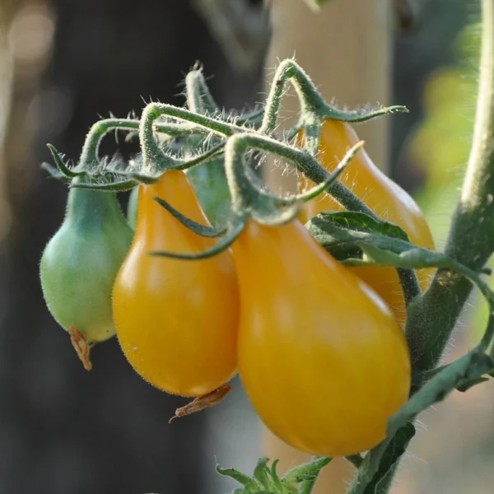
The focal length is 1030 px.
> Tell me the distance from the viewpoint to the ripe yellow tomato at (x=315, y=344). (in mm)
184 millimetres
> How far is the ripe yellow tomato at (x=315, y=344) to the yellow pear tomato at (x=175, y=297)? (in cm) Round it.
3 centimetres
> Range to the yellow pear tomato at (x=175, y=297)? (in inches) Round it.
8 inches
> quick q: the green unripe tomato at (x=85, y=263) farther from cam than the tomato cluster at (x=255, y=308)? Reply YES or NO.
YES
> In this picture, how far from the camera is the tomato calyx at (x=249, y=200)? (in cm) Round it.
19 centimetres
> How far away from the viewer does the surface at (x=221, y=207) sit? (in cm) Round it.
24 centimetres
